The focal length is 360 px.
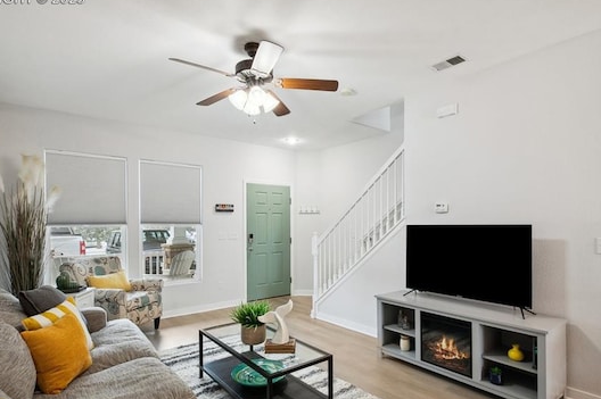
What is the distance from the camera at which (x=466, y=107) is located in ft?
10.9

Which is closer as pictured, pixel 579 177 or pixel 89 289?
pixel 579 177

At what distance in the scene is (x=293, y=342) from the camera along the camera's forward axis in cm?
259

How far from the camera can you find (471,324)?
107 inches

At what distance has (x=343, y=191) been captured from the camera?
20.6ft

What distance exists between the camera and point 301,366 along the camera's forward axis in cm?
230

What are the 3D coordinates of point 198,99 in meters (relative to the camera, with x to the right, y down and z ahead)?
(-1.13, -1.11, 4.01)

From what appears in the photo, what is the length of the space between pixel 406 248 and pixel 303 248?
3362mm

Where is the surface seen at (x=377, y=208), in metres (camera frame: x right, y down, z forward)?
(1.00, 0.12, 4.56)

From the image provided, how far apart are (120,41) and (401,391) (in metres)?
3.45

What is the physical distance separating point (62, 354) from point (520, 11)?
3.50 metres

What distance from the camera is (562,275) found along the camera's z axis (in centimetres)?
265

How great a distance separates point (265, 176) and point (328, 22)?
4.04 meters

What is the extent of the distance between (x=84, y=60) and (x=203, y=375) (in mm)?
2840

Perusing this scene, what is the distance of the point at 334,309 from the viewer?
464cm

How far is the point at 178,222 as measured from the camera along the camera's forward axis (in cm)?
529

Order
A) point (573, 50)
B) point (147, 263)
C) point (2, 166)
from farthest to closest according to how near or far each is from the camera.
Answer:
point (147, 263), point (2, 166), point (573, 50)

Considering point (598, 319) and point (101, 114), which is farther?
point (101, 114)

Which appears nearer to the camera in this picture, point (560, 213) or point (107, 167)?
point (560, 213)

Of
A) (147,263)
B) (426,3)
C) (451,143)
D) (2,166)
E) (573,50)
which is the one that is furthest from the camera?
(147,263)

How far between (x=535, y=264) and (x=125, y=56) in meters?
3.71

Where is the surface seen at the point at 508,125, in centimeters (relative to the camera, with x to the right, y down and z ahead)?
(178, -63, 301)

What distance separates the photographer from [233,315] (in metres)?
2.79
